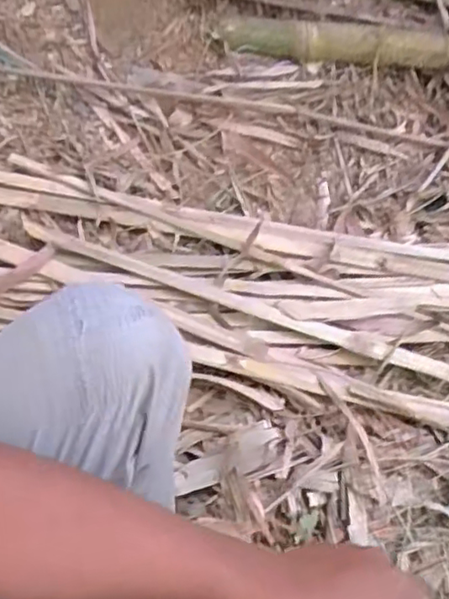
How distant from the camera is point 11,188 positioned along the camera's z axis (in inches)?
34.60

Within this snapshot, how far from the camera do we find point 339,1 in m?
1.074

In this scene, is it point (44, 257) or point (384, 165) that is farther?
point (384, 165)

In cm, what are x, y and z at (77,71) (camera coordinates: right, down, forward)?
(-23.7, -36.8, 101.4)

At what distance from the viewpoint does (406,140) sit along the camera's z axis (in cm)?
111.6

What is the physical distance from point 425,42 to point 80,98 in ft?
1.950

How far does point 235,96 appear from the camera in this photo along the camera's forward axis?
3.426ft

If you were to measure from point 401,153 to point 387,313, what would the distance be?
327mm

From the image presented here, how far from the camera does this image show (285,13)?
1.071m

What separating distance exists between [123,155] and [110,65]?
0.184 m

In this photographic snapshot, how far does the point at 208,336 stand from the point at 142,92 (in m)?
0.415

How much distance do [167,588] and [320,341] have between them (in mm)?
584

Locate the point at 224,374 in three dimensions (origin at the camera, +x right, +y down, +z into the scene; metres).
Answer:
(0.000, 0.101, 0.838)

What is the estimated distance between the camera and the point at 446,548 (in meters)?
0.787

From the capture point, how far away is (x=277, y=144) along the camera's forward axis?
3.513 ft

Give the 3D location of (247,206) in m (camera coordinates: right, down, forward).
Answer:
(0.037, -0.148, 1.003)

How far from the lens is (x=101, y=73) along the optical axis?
1.043 m

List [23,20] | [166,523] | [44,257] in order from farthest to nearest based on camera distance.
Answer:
[23,20] > [44,257] > [166,523]

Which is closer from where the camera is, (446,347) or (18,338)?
(18,338)

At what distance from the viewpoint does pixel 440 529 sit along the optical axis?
0.800m

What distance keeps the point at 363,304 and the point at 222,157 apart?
32.8 centimetres

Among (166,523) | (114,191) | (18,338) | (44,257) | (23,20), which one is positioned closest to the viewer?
(166,523)

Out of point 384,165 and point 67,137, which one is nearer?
point 67,137
